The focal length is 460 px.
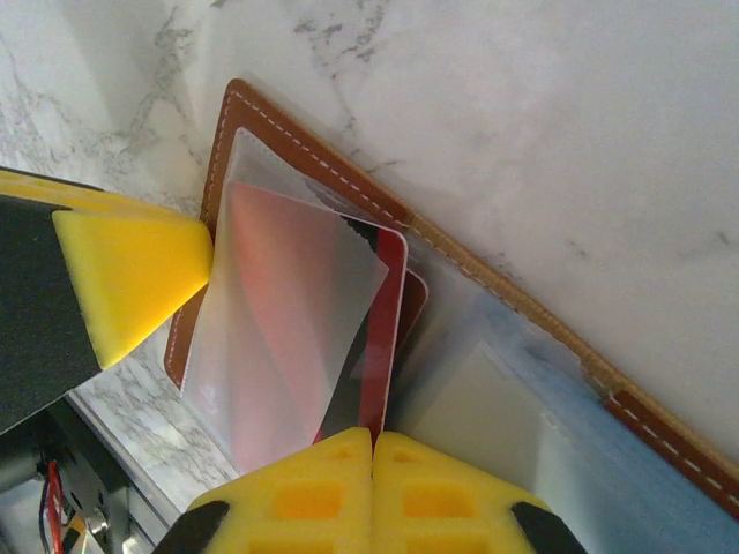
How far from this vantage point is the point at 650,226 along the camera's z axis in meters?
0.063

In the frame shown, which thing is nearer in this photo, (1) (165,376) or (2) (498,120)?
(2) (498,120)

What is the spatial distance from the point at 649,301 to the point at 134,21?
14.5cm

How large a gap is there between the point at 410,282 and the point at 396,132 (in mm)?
28

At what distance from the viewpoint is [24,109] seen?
192 millimetres

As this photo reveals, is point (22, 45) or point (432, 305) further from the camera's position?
point (22, 45)

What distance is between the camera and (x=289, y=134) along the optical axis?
0.097m

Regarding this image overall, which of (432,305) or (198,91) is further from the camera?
(198,91)

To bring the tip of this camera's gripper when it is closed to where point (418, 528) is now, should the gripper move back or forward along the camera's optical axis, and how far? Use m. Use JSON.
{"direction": "back", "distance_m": 0.035}

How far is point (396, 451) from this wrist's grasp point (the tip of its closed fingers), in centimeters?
1.4

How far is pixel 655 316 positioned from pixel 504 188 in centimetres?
3.0

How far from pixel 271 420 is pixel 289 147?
67mm

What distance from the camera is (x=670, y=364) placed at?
0.216 ft

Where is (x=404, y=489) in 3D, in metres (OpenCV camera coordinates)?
(0.005, 0.032, 0.069)

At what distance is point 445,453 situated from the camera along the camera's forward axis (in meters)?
0.090

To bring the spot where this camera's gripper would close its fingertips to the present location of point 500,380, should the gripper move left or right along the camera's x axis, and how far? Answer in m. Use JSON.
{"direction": "right", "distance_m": 0.022}

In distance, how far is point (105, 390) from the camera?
21.8cm

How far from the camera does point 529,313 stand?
0.076m

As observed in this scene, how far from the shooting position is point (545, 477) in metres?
0.078

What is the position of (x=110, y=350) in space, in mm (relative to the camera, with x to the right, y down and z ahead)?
(-56, 15, 98)

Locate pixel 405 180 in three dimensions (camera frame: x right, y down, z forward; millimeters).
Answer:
(7, -19, 86)

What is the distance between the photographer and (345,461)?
7.7 centimetres

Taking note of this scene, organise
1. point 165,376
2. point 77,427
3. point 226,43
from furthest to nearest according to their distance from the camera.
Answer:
point 77,427 > point 165,376 > point 226,43

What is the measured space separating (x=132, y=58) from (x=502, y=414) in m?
0.139

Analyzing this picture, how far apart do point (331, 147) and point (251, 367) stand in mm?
59

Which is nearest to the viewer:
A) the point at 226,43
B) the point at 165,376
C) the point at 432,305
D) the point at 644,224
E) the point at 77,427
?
the point at 644,224

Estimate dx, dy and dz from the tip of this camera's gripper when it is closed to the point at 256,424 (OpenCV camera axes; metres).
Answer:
(-0.030, 0.002, 0.026)
